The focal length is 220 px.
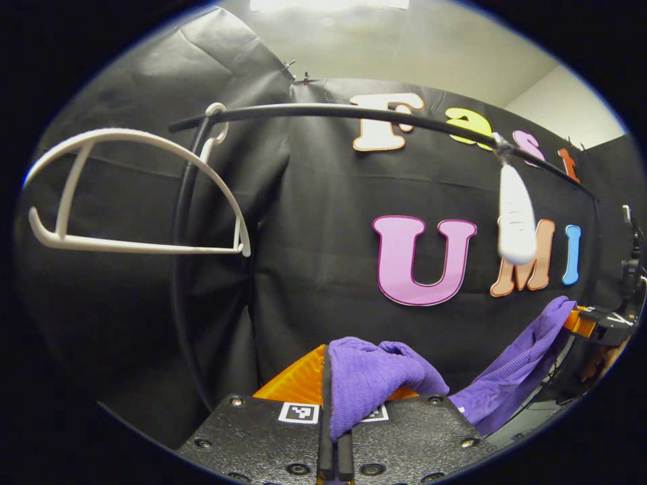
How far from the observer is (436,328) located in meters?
0.521

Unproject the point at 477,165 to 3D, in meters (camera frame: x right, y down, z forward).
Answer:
(0.502, -0.294, 0.533)

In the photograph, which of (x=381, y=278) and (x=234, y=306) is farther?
(x=381, y=278)

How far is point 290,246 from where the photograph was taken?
0.582 metres

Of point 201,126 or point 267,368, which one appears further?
point 267,368

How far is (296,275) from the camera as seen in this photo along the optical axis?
0.572 metres

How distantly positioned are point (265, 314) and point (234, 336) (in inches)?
4.68

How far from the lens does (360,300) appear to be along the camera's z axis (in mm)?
561

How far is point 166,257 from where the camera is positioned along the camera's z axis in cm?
28.0

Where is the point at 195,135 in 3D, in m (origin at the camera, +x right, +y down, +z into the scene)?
(-0.137, -0.129, 0.172)

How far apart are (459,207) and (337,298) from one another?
0.466 metres

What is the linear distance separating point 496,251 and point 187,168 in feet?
2.425

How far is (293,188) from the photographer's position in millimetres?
596

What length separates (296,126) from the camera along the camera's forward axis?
2.055 ft

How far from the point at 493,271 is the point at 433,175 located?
383mm

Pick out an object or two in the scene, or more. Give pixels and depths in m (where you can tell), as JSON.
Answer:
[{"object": "bare white hanger", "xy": [133, 195]}, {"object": "black rail", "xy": [321, 111], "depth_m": 0.184}, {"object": "purple knit garment", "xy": [375, 380]}]

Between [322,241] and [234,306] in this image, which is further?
[322,241]

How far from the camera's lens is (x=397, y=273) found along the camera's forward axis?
0.565 meters
